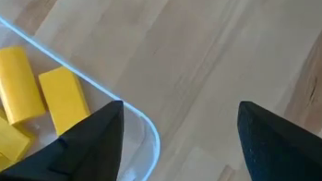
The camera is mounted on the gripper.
if the hand moves 30 centimetres straight ahead, does it still fall short of the yellow bin located at column 17, row 85
Return a boolean.
False
Relative to the gripper, how far over to the left or right is the yellow bin located at column 17, row 85? No need to be exact.
Left: 13 centimetres
